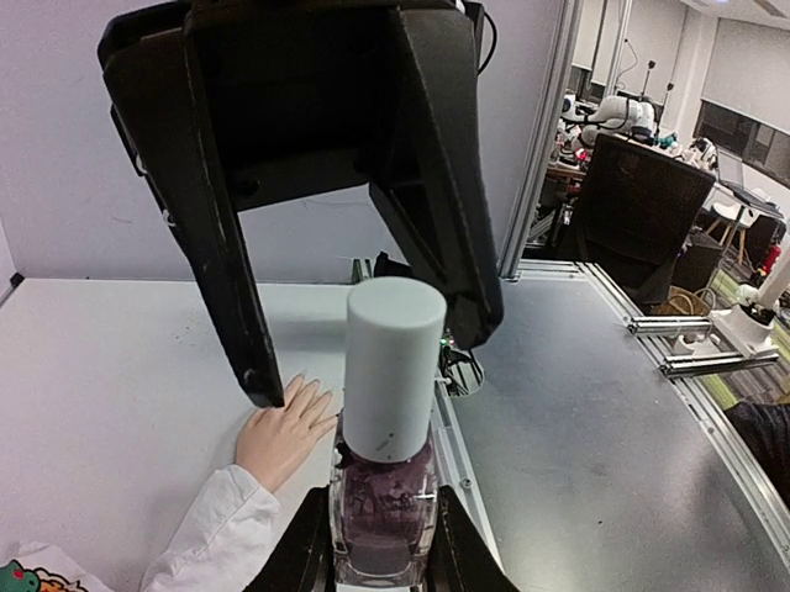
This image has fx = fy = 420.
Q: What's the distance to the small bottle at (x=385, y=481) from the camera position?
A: Looks like 6.9 cm.
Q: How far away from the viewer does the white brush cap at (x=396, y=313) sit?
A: I'd estimate 6.1 cm.
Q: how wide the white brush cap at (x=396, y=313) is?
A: About 1.4 cm, judging by the image.
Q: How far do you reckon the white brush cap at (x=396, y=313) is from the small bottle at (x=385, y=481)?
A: 3.2 cm or so.
